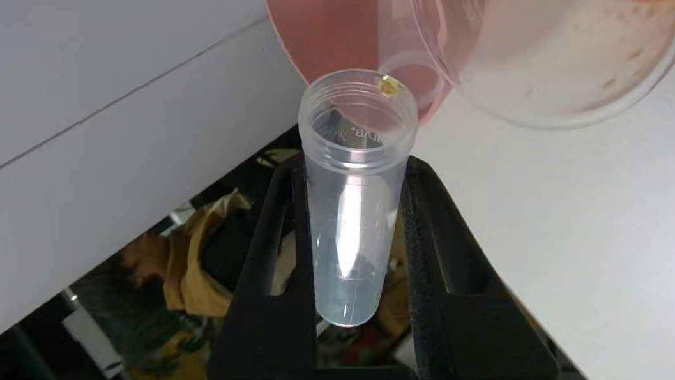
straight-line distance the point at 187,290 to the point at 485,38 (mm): 910
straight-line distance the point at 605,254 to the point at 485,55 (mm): 164
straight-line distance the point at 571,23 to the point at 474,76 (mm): 76
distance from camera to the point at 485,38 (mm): 262
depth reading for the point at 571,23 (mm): 217
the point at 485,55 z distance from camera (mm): 270
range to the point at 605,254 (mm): 297
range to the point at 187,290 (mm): 975
